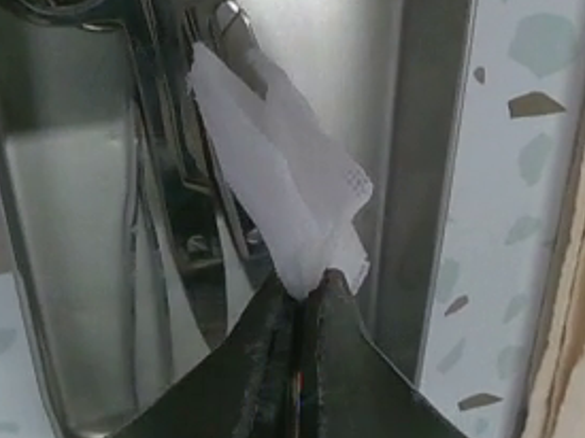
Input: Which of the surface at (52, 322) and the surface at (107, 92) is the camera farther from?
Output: The surface at (52, 322)
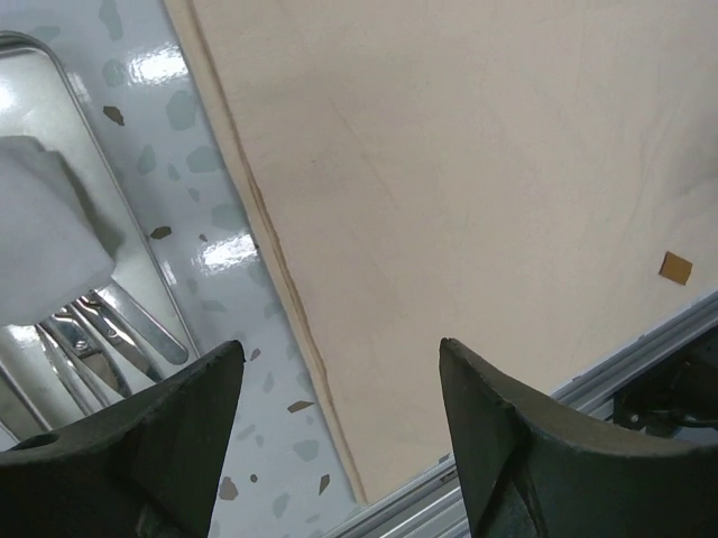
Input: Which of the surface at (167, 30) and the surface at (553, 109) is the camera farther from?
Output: The surface at (553, 109)
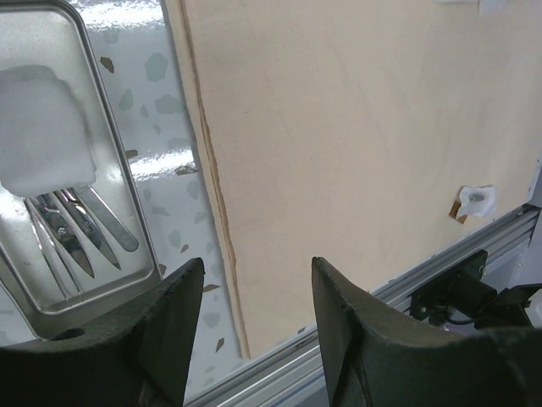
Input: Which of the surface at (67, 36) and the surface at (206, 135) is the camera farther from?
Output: The surface at (206, 135)
